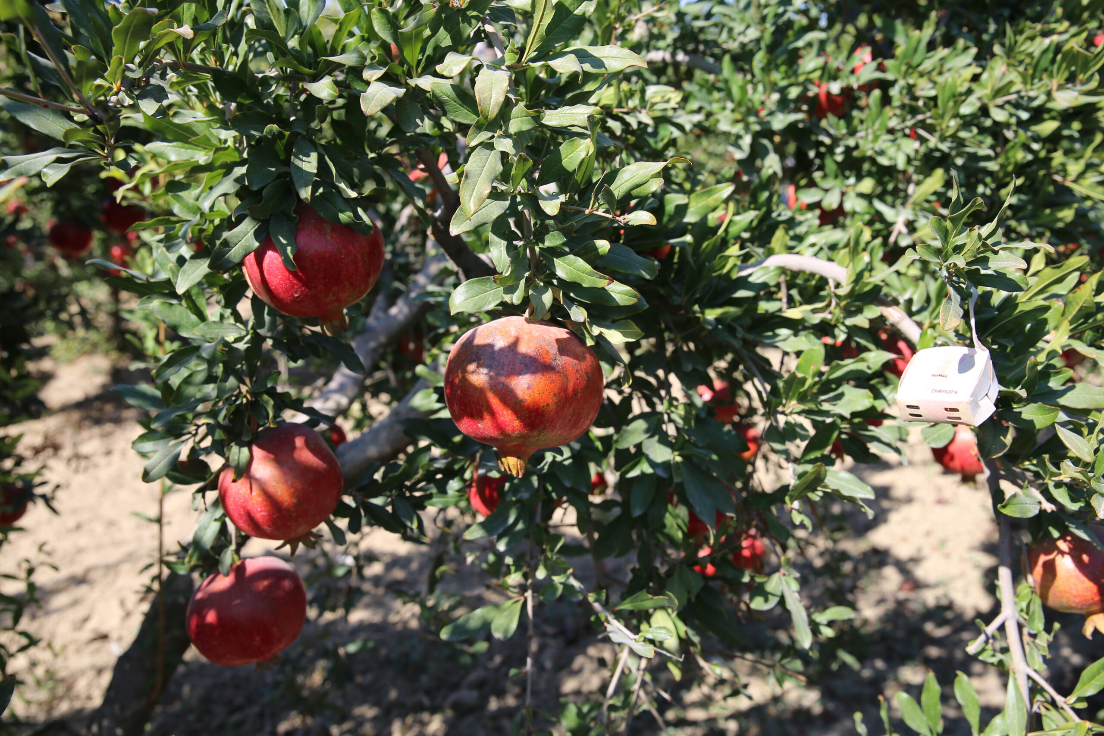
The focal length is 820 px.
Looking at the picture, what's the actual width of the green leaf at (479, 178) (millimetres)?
Approx. 17 millimetres.
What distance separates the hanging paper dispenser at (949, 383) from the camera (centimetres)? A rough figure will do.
Approx. 49 centimetres.
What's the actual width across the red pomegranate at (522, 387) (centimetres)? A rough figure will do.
Approx. 9 centimetres.
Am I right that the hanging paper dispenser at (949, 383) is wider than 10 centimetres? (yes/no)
No.
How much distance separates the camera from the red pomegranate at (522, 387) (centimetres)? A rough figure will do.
Approx. 47 centimetres.
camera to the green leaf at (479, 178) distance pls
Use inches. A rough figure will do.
Approx. 18 inches.
